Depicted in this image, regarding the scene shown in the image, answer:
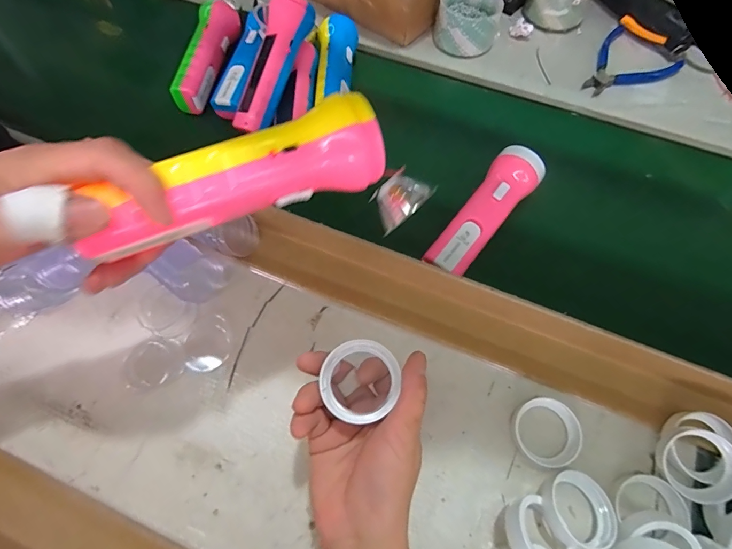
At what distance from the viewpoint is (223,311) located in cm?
39.0

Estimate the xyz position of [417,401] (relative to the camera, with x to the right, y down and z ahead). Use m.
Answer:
(0.032, 0.079, 0.251)

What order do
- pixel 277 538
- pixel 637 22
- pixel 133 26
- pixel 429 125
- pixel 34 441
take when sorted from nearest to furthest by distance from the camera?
pixel 277 538
pixel 34 441
pixel 429 125
pixel 637 22
pixel 133 26

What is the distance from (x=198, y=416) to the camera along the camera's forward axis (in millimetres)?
354

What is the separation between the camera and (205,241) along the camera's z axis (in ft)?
1.30

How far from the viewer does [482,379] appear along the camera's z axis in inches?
14.29

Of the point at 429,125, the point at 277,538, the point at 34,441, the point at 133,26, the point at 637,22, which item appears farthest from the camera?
the point at 133,26

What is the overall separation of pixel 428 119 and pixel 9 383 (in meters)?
0.52

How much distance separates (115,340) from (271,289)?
15.4cm

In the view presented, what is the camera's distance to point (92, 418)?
357 mm

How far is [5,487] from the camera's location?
33.7 centimetres

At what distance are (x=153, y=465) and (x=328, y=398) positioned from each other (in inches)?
7.47

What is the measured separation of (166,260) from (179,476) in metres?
0.19

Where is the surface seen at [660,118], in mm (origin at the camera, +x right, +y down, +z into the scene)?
(372, -197, 508)

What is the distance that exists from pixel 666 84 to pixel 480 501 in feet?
1.86

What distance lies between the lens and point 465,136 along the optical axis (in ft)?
1.59

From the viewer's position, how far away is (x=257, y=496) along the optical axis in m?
0.33

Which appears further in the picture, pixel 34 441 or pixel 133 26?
pixel 133 26

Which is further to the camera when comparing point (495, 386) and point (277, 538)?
point (495, 386)

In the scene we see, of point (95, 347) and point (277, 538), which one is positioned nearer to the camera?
point (277, 538)

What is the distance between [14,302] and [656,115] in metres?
0.75

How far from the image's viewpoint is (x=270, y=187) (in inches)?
8.24

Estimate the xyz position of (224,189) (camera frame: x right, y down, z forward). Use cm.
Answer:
(-7.1, -4.2, 20.1)
